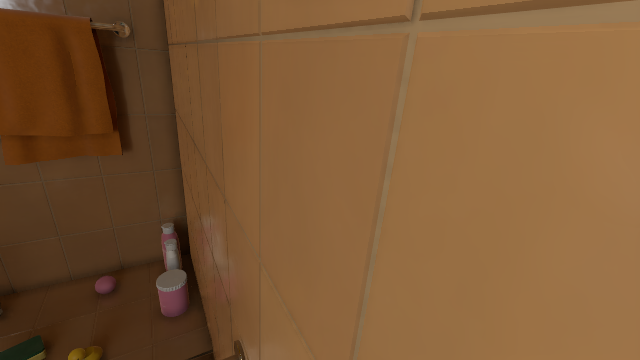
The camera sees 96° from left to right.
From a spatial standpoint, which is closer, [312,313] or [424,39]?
[424,39]

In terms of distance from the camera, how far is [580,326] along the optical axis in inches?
2.51

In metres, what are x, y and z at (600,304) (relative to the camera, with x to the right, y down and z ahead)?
(0.058, 0.026, 0.060)

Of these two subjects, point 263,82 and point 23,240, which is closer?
point 263,82

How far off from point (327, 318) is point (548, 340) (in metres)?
0.122

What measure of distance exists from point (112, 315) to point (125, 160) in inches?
19.57

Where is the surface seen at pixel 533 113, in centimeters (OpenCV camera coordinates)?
(4.9, -1.5, 6.7)

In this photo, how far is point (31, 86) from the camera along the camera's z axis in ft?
2.419

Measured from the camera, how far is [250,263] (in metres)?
0.322

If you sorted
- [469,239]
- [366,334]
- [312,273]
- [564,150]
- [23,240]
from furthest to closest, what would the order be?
[23,240] → [312,273] → [366,334] → [469,239] → [564,150]

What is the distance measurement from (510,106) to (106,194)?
3.969 feet

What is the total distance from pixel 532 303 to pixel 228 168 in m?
0.337

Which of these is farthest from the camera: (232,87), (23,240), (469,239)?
(23,240)

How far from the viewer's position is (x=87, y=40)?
75.7cm

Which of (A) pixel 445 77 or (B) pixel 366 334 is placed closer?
(A) pixel 445 77

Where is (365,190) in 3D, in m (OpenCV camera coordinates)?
(0.020, 0.005, 0.125)

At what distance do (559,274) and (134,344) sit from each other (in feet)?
3.484

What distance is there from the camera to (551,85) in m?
0.063

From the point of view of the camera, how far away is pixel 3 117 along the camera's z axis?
737 mm

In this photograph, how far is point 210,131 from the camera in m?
0.442

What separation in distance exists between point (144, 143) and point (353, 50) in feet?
3.512

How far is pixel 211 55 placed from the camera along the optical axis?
36.9cm

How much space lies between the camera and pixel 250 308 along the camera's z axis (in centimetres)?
35.0
